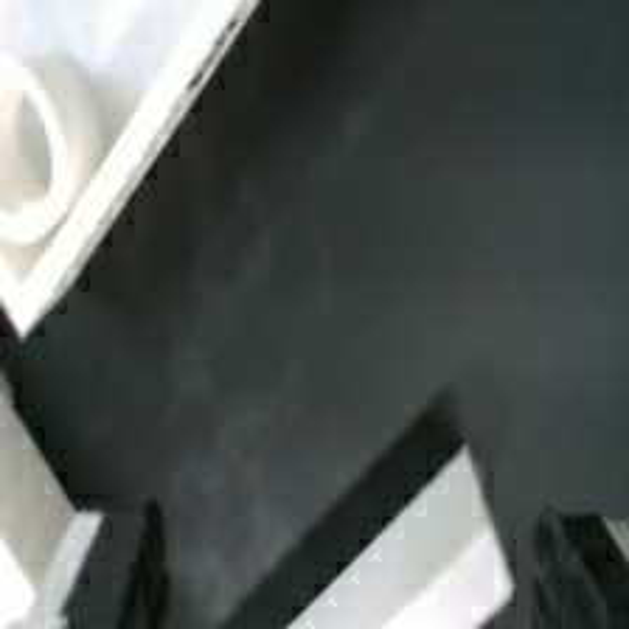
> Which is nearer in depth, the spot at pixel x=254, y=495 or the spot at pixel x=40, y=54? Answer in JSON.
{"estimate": "spot at pixel x=40, y=54"}
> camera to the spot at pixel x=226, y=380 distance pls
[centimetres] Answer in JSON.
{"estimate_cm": 18.3}
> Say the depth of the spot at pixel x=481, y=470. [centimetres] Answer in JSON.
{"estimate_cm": 19.1}
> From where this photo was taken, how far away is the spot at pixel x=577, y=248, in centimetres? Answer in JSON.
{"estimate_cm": 17.2}
